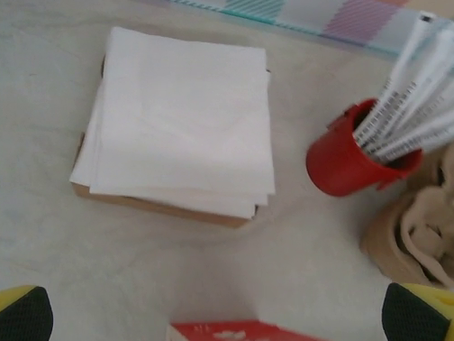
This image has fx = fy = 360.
Question: If the white paper-wrapped sticks at <422, 87> and the red cup at <347, 161> swapped places, which one would move rightward in the picture, the red cup at <347, 161> or the white paper-wrapped sticks at <422, 87>?
Answer: the red cup

Question: Which side of the white paper-wrapped sticks at <422, 87> would you tap to send it away from the middle of the picture, left or right?
Answer: left

Question: If this photo were flipped upside down, would the red cup at <347, 161> appear above the white paper-wrapped sticks at <422, 87>?
Answer: yes

Question: Would an arrow drawn from the gripper pointing away from the red cup at <347, 161> aim to the right or left?
Answer: left

